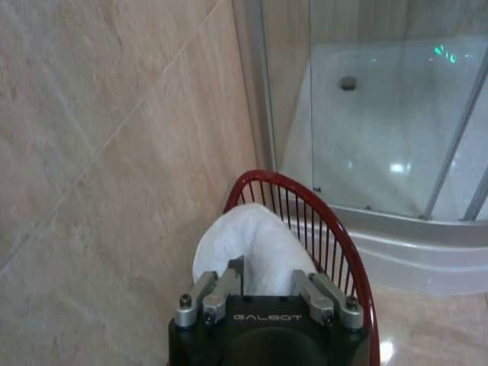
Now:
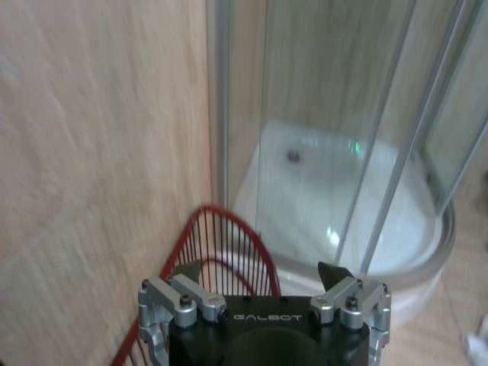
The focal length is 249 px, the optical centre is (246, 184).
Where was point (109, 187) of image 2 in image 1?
[100, 187]
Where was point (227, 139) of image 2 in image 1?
[265, 78]
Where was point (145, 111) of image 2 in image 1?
[138, 60]
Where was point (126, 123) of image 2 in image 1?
[108, 83]
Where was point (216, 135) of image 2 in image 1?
[250, 76]
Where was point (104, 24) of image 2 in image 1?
out of view
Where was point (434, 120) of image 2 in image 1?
out of view
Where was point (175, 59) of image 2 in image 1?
out of view
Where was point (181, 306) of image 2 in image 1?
on the gripper
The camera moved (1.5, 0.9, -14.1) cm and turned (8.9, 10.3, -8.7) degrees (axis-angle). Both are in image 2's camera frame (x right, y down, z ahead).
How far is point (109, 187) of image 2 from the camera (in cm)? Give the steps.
In image 1: (100, 187)
Lens distortion: small
Corrected for the turn = (100, 187) rotated by (-8.9, -10.3, 8.7) degrees = (29, 200)
Disparity in x = 29 - 109 = -80 px
Pixels from centre = 29 - 246 = -217 px
Depth = (focal length × move right - pixels from centre × move ahead) / disparity = (249 × 1.5 - (-217) × (-14.1)) / (-80) = (373.5 - 3059.7) / (-80) = -2686.2 / (-80) = 33.6 cm
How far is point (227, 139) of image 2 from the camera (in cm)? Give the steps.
In image 1: (265, 78)
Lens distortion: small, but non-square pixels can throw off triangulation
Estimated depth ≈ 68.1 cm
